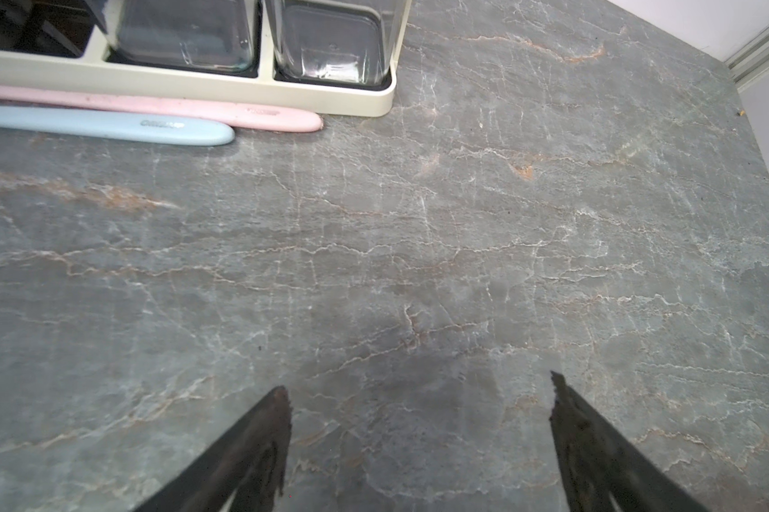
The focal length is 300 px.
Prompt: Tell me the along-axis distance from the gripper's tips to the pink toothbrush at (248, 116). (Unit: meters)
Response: 0.122m.

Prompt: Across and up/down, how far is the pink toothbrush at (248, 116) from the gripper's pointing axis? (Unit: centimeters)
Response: 10.1cm to the left; 6.7cm up.

